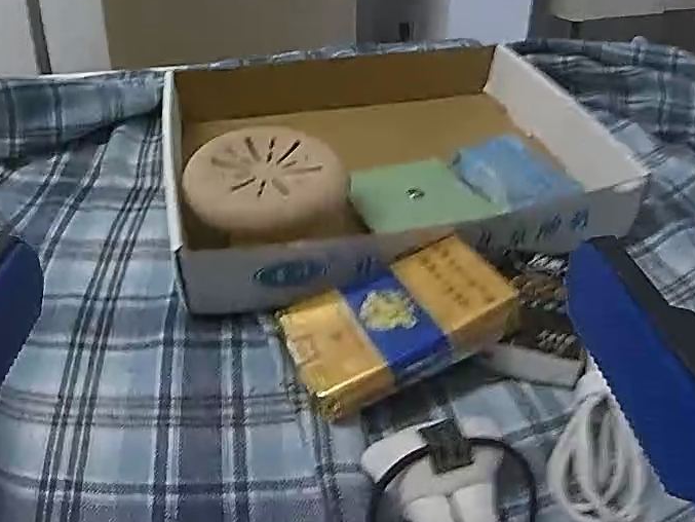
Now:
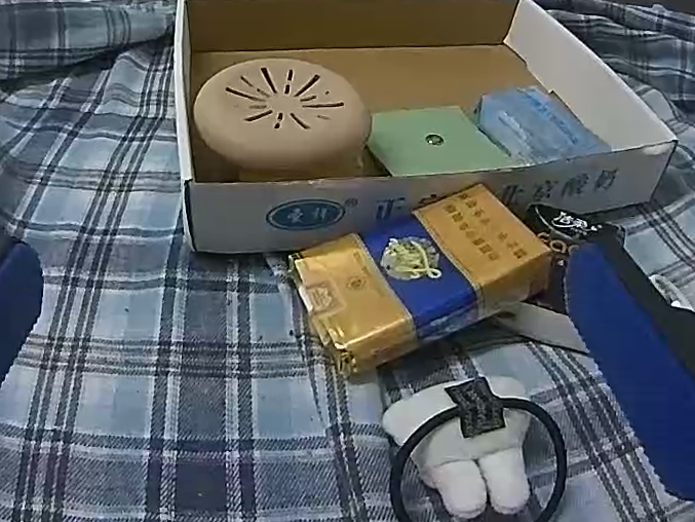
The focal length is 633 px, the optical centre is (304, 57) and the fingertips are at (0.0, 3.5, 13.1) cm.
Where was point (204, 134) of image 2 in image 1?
[193, 204]
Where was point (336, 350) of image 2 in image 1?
[318, 398]
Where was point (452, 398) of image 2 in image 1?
[422, 439]
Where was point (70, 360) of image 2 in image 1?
[79, 416]
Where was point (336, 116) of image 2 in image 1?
[315, 180]
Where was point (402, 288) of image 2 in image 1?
[379, 337]
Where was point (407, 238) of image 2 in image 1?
[383, 291]
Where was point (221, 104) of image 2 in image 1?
[207, 175]
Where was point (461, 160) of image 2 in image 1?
[439, 212]
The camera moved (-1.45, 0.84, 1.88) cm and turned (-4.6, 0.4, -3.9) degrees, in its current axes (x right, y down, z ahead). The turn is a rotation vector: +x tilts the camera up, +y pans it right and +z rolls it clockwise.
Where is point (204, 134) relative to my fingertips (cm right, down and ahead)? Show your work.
Match in image 1: (193, 204)
Lens distortion: too large to triangulate
Depth by eye ≈ 26.6 cm
Right of the camera = (x − centre x) × depth ÷ focal length = (204 − 304) × 26.6 ÷ 633 = -4.2 cm
Down from the camera = (y − centre y) × depth ÷ focal length = (134 − 57) × 26.6 ÷ 633 = 3.2 cm
Offset = (right, down, depth) − fingertips = (-4.2, 3.2, 26.6) − (0.0, 3.5, 13.1) = (-4.2, -0.3, 13.5) cm
Would the fingertips close on that exact spot? no
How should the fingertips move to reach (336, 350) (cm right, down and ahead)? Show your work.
Match in image 1: (318, 398)
Lens distortion: too large to triangulate
Depth by eye ≈ 19.1 cm
Right of the camera ≈ 1.0 cm
Down from the camera ≈ 9.6 cm
Offset = (right, down, depth) − fingertips = (1.0, 9.6, 19.1) − (0.0, 3.5, 13.1) = (1.0, 6.1, 6.0) cm
Would the fingertips close on that exact spot? no
